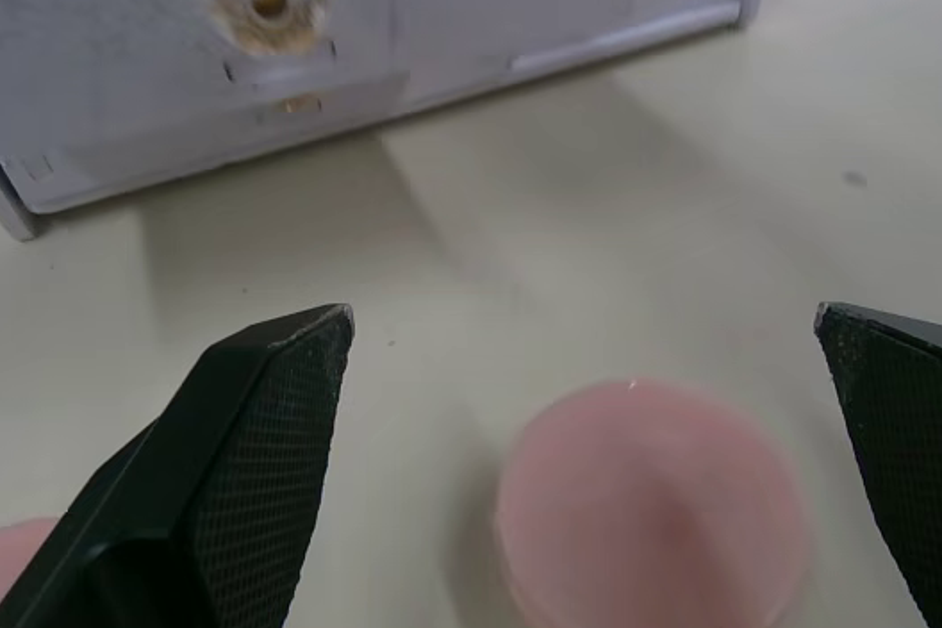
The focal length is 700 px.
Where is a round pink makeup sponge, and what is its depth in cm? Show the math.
Position in the image: (653, 539)
Edge pixels: (496, 531), (805, 531)
Apparent size = 805 - 496 = 309 px
Physical size: about 5.3 cm
Distance from the camera = focal length * physical size / apparent size = 700 * 5.3 / 309 = 12.0 cm
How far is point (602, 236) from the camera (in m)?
0.19
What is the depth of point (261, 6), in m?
0.12
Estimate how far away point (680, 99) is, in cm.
23.9
